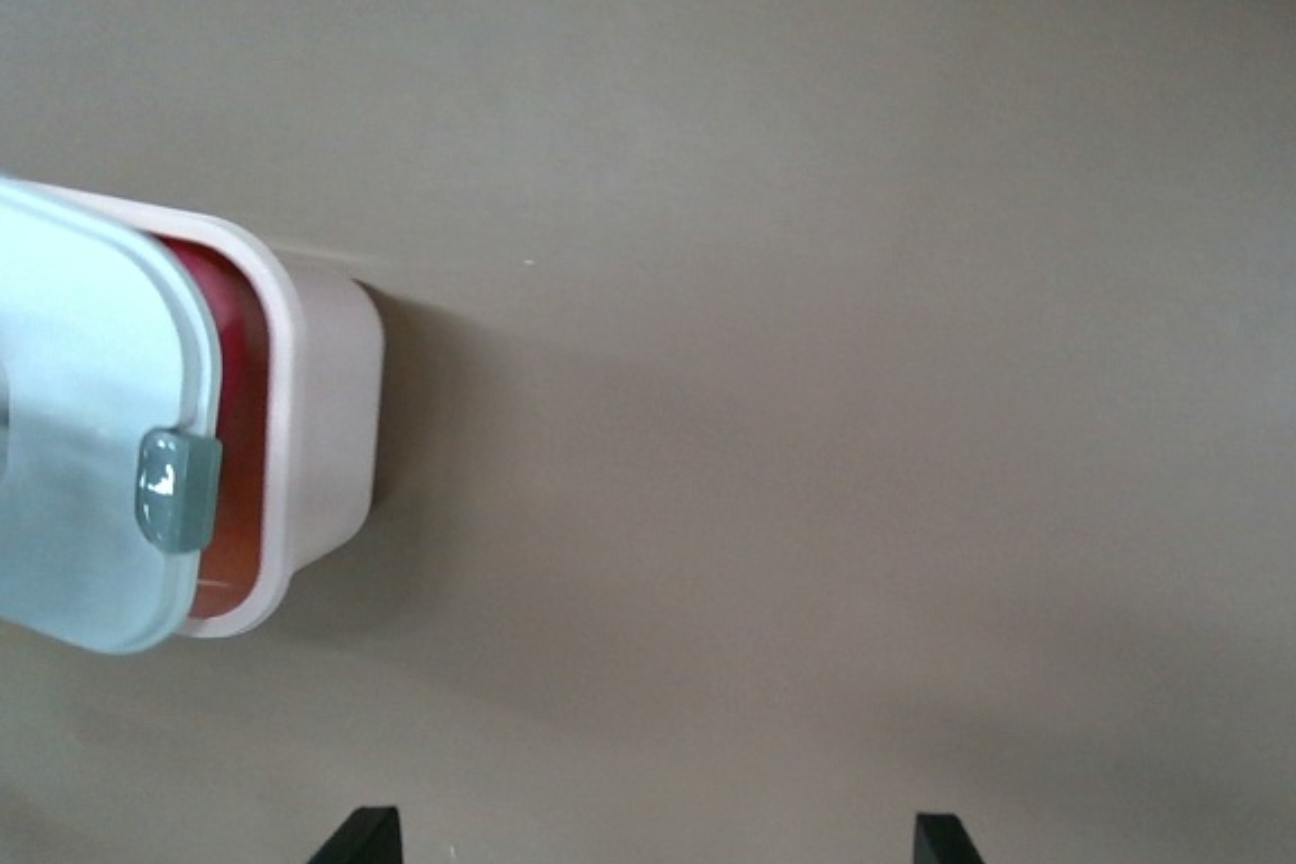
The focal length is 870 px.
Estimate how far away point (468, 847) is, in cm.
67.6
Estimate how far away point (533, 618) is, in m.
0.625
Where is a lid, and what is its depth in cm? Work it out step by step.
Pixel: (106, 331)
Opposite edges: (110, 221), (110, 651)
Span in pixels = 651 - 221 = 430 px
Actual span ≈ 22.1 cm
Distance from the camera = focal length · actual span / span in pixels = 870 · 22.1 / 430 = 44.7 cm
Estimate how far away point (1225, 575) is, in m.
0.543
